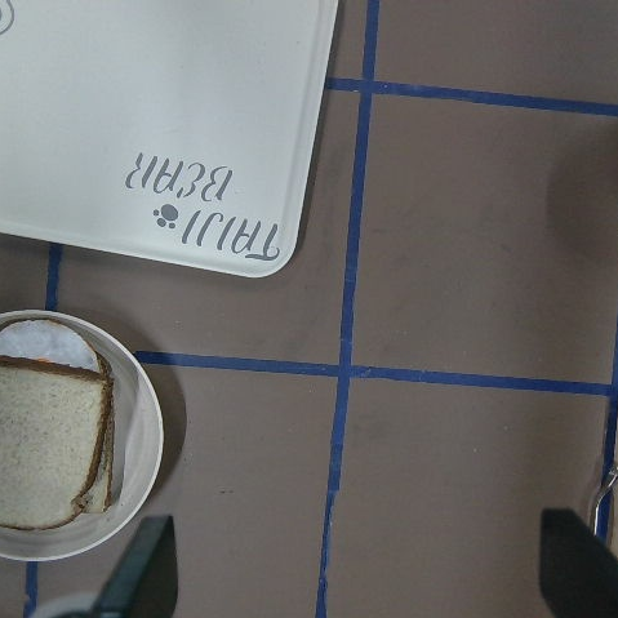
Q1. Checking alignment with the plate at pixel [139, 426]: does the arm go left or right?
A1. Left

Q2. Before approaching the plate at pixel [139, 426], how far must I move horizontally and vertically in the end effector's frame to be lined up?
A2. 15.3 cm left, 7.6 cm down

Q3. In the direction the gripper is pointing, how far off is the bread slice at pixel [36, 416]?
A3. 28.9 cm

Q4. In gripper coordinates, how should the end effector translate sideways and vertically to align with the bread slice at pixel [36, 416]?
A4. 22.0 cm left, 5.5 cm down

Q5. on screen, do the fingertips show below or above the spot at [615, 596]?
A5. Above

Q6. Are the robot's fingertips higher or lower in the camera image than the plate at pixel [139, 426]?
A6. Lower

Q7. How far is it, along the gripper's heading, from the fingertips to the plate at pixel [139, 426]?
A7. 32.9 cm

